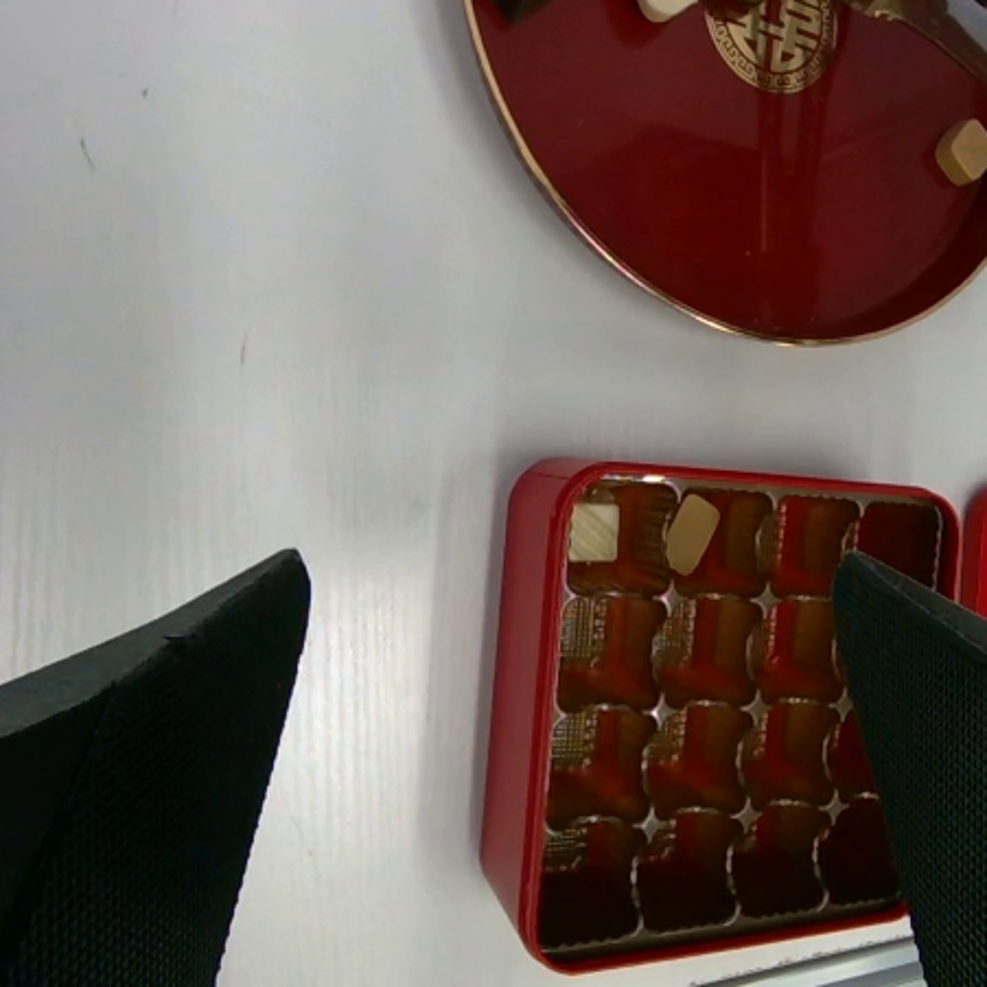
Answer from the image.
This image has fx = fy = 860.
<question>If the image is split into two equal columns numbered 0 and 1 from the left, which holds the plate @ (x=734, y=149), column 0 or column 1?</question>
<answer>column 1</answer>
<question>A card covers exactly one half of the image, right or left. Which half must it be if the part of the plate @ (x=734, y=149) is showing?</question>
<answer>left</answer>
